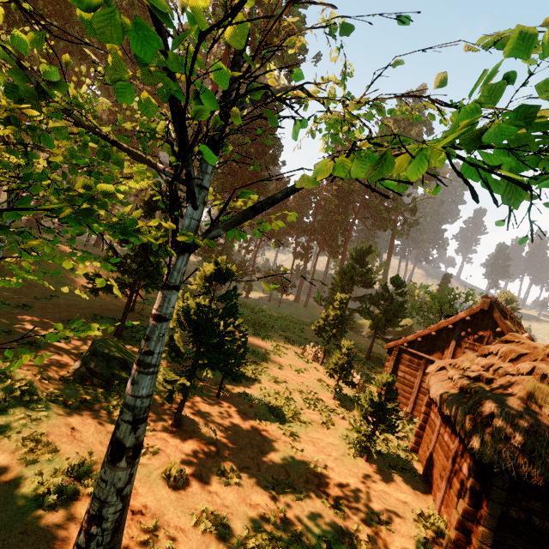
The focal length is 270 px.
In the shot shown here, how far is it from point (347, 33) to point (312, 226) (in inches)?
1977

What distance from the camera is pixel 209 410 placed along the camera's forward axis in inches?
452

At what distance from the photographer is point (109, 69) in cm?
329

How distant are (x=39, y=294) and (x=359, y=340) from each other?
35803 millimetres

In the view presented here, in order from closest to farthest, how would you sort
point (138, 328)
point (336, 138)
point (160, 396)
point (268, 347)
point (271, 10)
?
1. point (336, 138)
2. point (160, 396)
3. point (138, 328)
4. point (268, 347)
5. point (271, 10)

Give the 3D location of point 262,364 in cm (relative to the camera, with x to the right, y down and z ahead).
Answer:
(-84, 610, 1850)

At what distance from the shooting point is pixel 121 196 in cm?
278

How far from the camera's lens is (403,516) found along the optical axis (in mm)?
8727

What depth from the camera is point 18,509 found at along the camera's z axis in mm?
5438

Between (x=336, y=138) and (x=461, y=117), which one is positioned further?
(x=336, y=138)

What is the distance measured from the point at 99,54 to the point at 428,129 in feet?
213

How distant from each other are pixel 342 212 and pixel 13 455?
51917mm

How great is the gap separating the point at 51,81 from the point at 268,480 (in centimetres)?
1091

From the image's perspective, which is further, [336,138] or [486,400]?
[336,138]

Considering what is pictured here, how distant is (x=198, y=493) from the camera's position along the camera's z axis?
7414mm

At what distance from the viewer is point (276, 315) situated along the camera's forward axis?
35094mm

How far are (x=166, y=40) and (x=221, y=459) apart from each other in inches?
417

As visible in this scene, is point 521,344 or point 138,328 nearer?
point 521,344

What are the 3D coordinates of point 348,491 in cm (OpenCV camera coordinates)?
(252, 737, 934)

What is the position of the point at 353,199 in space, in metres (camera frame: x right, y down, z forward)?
(16.73, -15.83, 57.88)

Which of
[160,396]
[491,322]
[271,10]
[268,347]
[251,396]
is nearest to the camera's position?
[160,396]

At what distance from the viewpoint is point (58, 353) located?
11984 mm

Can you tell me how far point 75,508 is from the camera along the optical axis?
229 inches
